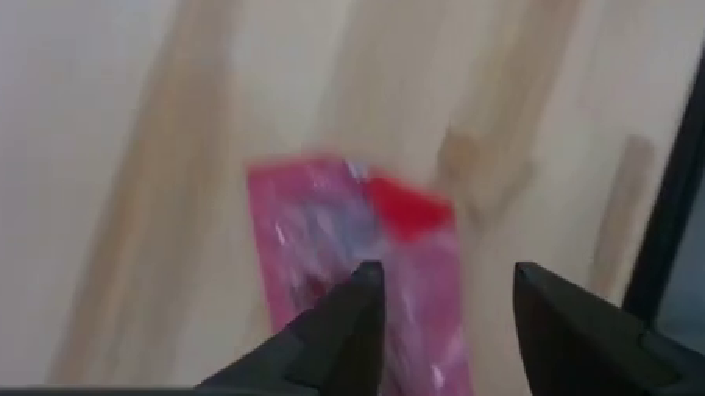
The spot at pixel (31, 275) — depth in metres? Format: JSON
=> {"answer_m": 0.146}
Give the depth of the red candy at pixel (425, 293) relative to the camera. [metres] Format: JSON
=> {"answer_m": 0.171}
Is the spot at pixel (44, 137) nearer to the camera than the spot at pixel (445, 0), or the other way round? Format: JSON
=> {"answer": "spot at pixel (44, 137)"}
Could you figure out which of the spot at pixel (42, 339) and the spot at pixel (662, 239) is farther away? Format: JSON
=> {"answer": "spot at pixel (662, 239)"}
